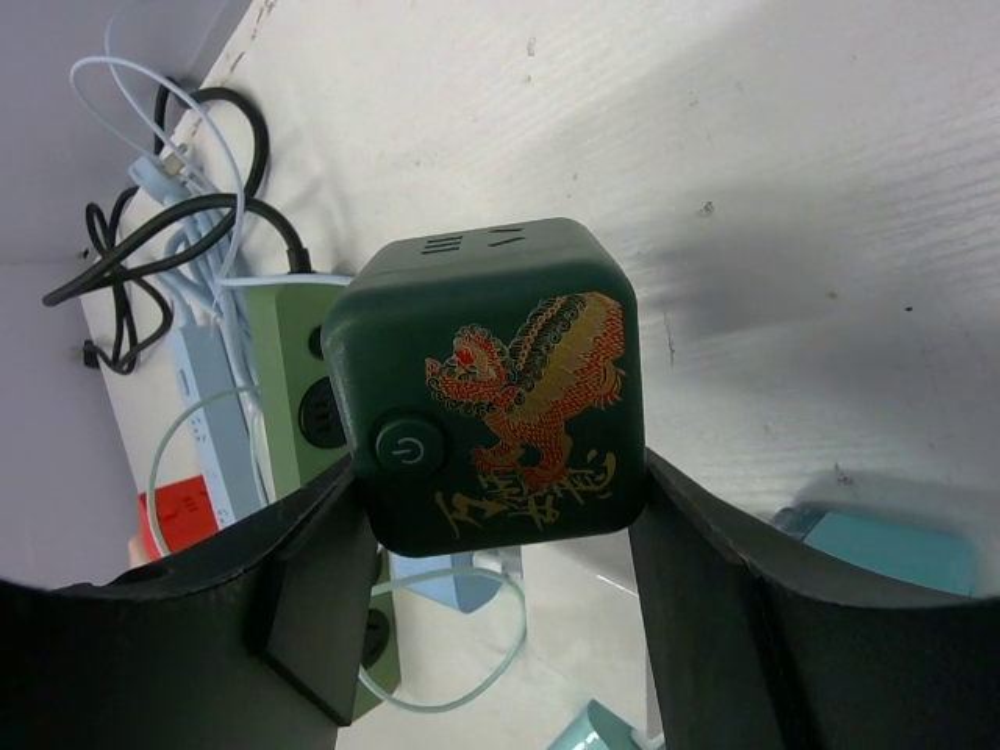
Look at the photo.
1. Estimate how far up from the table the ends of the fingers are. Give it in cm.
6.7
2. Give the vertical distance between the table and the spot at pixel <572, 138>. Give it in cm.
0.0
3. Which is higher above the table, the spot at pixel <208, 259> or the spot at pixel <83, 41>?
spot at pixel <83, 41>
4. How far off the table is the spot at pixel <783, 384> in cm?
0.0
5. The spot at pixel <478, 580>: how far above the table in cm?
1.5
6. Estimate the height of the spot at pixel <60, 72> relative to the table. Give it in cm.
5.5
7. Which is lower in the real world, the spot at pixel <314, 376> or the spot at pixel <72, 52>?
spot at pixel <314, 376>
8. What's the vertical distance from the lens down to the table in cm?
16.5
